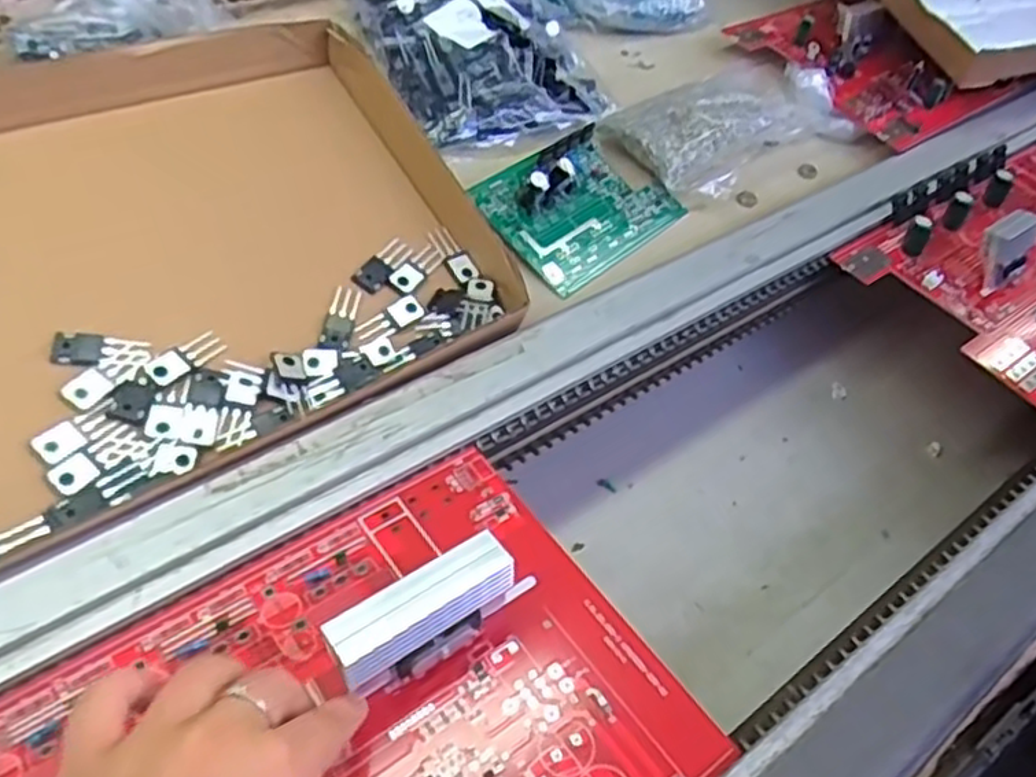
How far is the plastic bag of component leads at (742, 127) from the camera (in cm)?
64.9
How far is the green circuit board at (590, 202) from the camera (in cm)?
56.4
